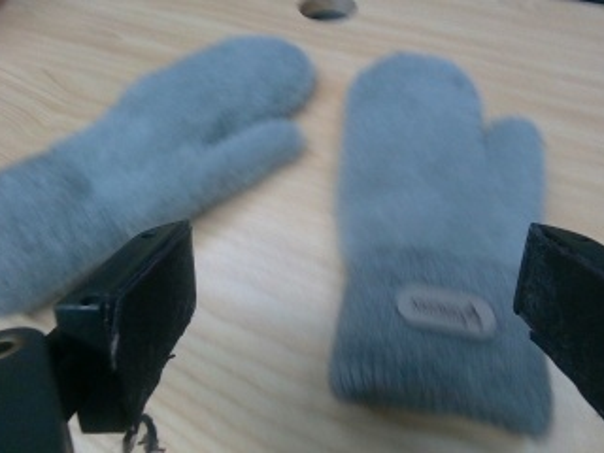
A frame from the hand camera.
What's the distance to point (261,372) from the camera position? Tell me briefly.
0.179 metres.
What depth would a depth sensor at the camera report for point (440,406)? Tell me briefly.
I'd say 0.145 metres.
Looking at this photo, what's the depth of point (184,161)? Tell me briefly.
I'd say 0.216 metres.
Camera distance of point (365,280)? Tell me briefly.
It's roughly 0.170 metres from the lens.
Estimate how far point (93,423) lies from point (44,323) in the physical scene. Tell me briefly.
0.154 metres or so.
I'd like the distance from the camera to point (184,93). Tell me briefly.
I'd estimate 0.239 metres.
